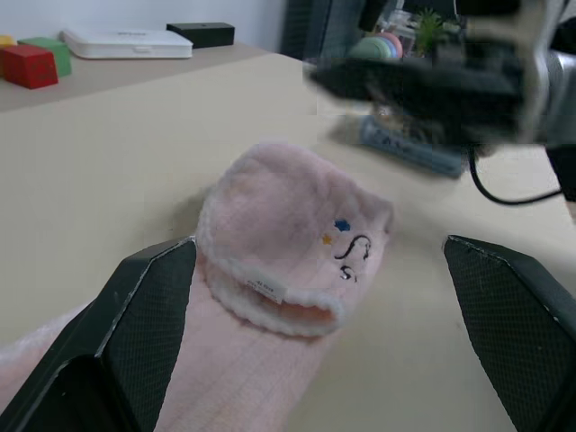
What depth does the camera see the point at (321, 255) at, in m? Leave out the unit.
Answer: 0.250
What depth does the camera see the point at (136, 381) at, in m? Leave out the unit.
Answer: 0.065
What depth does the camera see the towel at (288, 234) at, in m? Leave out the unit.
Answer: 0.249
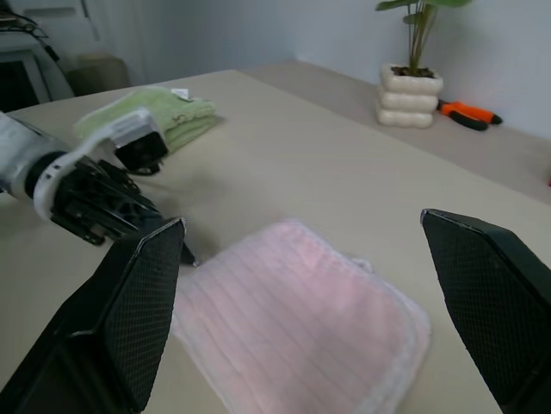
What depth does the camera see the towel at (300, 328) at, in m? Leave out the unit.
Answer: 0.241
What depth does the camera see the point at (467, 258) at, in m? Leave out the unit.
Answer: 0.079
What depth does the camera see the point at (184, 195) at, in m? Leave out the unit.
Answer: 0.371
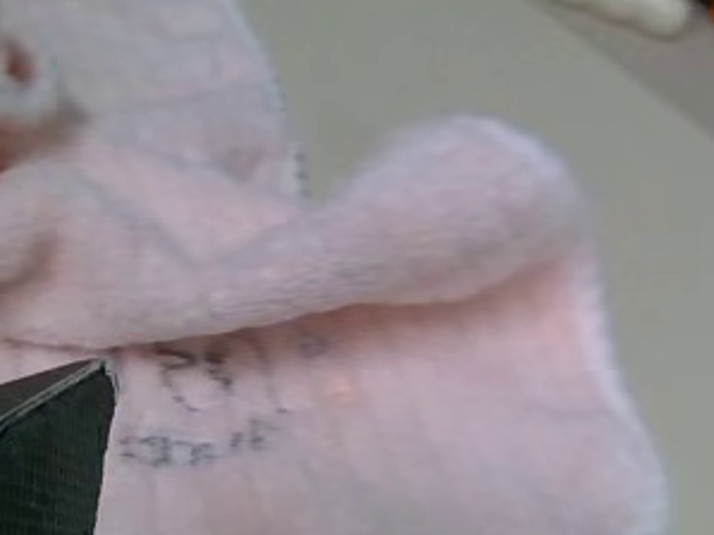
What depth does the camera see the towel at (146, 359) at, in m? Leave out the unit.
Answer: 0.226
What depth does the camera see the point at (251, 347) at, in m? Leave out the unit.
Answer: 0.241
What depth does the camera see the point at (669, 25) at, in m? Leave out the unit.
Answer: 0.561
